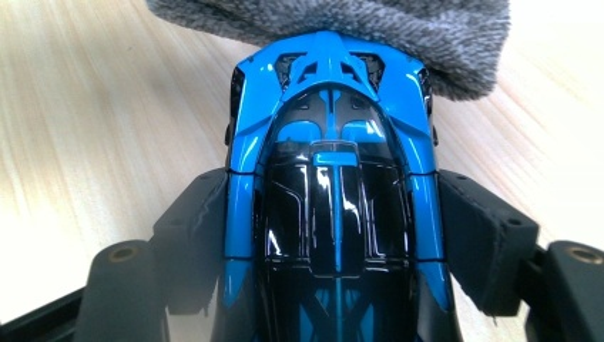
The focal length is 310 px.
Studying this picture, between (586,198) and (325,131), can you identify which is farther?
(586,198)

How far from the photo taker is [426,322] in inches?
2.86

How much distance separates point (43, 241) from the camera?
163 mm

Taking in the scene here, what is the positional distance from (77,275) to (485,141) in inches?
9.32

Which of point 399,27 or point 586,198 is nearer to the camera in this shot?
point 399,27

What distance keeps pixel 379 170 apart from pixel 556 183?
0.155 metres

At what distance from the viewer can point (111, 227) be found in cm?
16.6

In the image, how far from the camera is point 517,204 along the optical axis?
0.169m

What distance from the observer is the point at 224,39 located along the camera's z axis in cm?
22.4

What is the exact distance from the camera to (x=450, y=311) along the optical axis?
0.241 feet

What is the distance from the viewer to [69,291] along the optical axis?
0.501ft

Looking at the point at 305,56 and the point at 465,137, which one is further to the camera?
the point at 465,137

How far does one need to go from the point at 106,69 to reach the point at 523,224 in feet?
0.818

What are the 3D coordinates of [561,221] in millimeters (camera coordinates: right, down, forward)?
(140, 27, 165)

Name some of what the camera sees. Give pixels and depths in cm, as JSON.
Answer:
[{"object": "cloth", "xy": [342, 24], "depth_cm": 10.0}]

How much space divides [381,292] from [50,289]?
16.7cm

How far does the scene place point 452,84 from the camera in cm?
11.5

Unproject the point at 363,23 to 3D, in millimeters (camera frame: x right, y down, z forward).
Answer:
(20, -47, 98)
